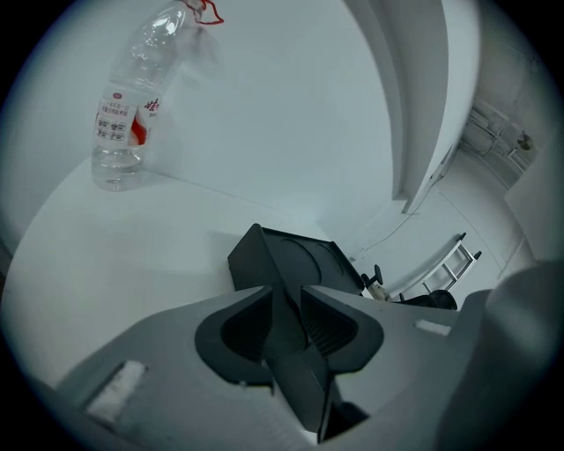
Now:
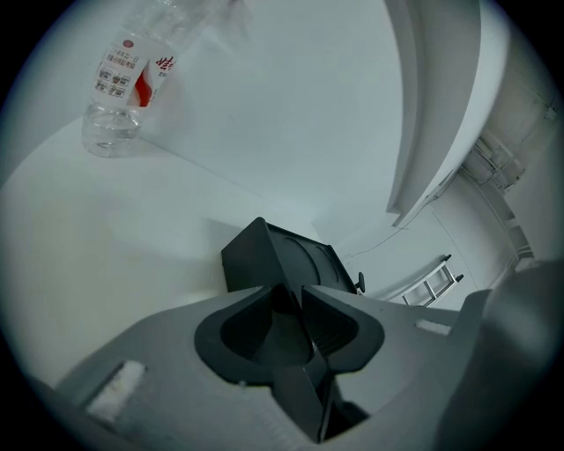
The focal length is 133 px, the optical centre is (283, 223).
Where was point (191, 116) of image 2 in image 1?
[184, 143]
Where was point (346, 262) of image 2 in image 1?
[361, 256]
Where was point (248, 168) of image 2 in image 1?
[245, 180]
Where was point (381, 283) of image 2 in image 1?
[399, 272]
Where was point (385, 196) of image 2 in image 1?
[388, 184]
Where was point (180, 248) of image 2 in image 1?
[190, 260]
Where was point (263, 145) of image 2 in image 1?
[254, 157]
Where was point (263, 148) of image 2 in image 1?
[254, 160]
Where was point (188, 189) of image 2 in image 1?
[192, 208]
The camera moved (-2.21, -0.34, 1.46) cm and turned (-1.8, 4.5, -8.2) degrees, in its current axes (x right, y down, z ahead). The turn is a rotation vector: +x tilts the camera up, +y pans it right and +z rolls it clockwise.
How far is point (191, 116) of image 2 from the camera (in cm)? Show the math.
In image 1: (184, 143)
Lens distortion: too large to triangulate
Depth by eye: about 14.9 cm
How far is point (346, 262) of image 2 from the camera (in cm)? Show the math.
In image 1: (361, 256)
Lens distortion: too large to triangulate
Depth by eye: about 176.4 cm
